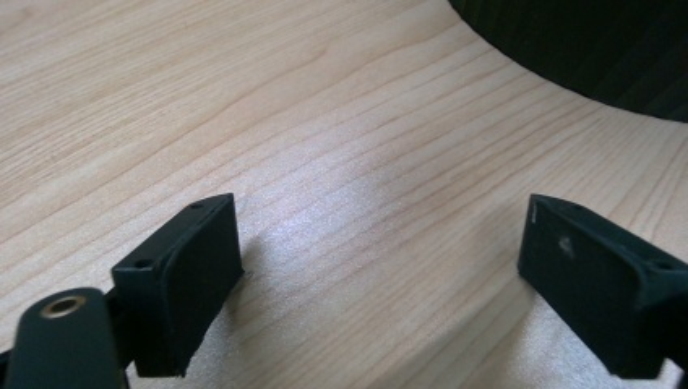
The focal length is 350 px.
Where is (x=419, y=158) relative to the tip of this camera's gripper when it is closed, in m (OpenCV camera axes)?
(0.015, -0.020, 0.004)

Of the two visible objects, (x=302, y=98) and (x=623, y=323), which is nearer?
(x=623, y=323)

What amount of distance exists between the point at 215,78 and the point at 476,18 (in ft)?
0.351

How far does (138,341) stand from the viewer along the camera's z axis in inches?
2.44

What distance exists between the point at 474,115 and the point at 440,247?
0.173ft

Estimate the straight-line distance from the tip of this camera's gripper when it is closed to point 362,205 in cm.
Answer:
0.7

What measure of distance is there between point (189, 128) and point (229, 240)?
0.060m

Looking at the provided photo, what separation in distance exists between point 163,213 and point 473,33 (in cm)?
13.7

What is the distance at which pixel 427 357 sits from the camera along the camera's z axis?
9.0 cm

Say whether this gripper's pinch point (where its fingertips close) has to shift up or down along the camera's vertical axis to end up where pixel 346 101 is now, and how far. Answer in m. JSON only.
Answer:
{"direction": "up", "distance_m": 0.042}

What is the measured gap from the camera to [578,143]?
121 mm

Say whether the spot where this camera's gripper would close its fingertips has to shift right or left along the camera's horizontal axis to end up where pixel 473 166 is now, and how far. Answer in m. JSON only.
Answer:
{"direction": "right", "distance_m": 0.033}

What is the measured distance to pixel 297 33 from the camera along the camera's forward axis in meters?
0.146

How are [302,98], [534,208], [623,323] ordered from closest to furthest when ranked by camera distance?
[623,323]
[534,208]
[302,98]

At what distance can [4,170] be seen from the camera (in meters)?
0.116

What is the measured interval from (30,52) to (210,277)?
0.141 m

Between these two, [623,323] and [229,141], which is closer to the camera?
[623,323]

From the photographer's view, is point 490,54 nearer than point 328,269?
No

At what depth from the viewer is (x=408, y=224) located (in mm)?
107

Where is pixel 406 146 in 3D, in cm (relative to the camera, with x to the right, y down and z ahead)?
(2.1, -1.7, 12.0)

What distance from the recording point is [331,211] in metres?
0.109

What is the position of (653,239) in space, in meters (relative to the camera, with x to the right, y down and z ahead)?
(0.093, 0.013, 0.105)

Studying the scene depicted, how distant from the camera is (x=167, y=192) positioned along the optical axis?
0.368 ft

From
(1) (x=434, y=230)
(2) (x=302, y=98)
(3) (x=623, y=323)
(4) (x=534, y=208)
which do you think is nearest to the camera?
(3) (x=623, y=323)

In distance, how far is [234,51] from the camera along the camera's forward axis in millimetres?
141

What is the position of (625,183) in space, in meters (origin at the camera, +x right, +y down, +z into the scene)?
(0.091, -0.004, 0.114)

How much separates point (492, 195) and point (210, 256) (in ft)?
0.279
